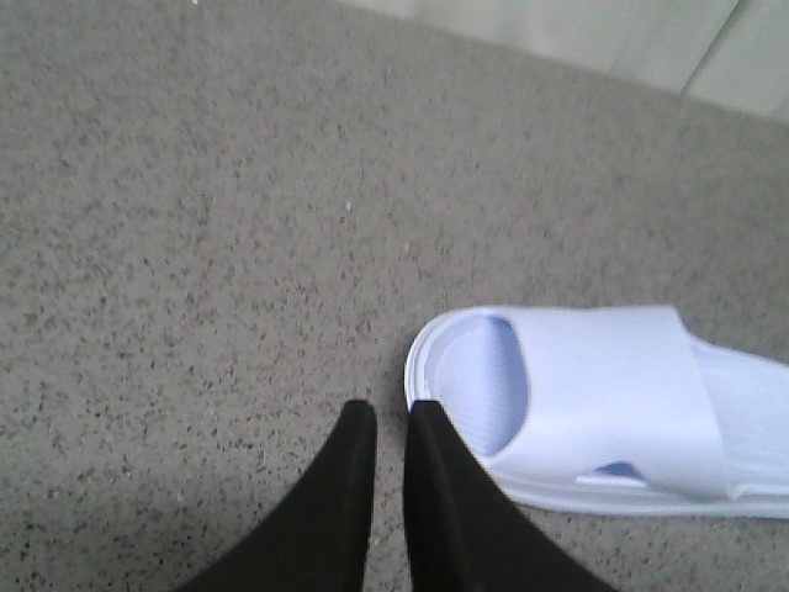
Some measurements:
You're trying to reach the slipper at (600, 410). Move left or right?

right

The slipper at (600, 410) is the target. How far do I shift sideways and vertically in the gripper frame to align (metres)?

right 0.086; down 0.069

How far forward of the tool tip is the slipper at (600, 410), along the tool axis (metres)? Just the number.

0.116

